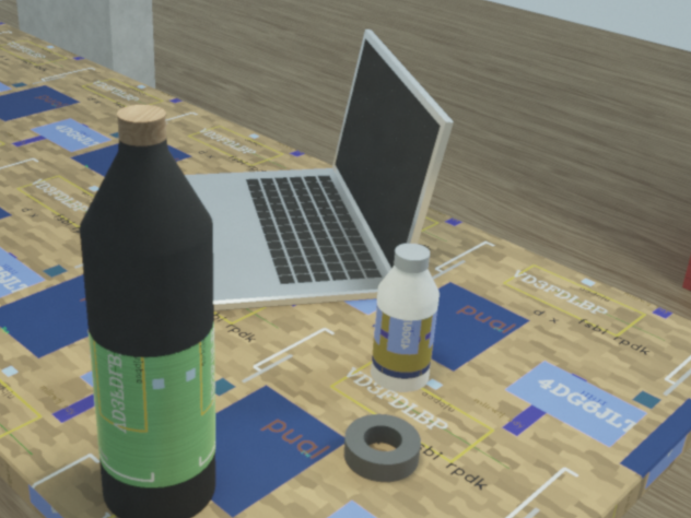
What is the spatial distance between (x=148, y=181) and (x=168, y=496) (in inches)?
9.66

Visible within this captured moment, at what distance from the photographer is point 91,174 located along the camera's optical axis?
1.226 meters

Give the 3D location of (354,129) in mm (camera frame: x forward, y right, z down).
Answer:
(1178, 12, -163)

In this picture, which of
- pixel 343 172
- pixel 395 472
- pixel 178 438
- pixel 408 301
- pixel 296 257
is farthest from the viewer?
pixel 343 172

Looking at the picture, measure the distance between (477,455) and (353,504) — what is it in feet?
0.401

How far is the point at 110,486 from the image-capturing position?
694 millimetres

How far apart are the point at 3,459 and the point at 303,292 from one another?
1.141ft

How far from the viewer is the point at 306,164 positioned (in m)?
1.292

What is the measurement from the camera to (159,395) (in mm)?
639

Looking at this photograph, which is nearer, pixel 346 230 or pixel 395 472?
pixel 395 472

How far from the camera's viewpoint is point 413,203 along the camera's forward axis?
969 millimetres

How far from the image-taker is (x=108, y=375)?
2.092ft

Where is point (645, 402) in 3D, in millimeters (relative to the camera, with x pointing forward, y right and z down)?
(870, 274, 131)

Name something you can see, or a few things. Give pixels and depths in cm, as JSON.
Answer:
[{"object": "bottle", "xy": [405, 322], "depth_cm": 82.4}, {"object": "laptop", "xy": [335, 207], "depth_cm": 115.5}]

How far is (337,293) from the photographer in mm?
982

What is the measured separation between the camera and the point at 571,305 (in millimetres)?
1010

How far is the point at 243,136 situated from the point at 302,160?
11.8cm

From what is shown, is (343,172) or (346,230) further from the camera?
(343,172)
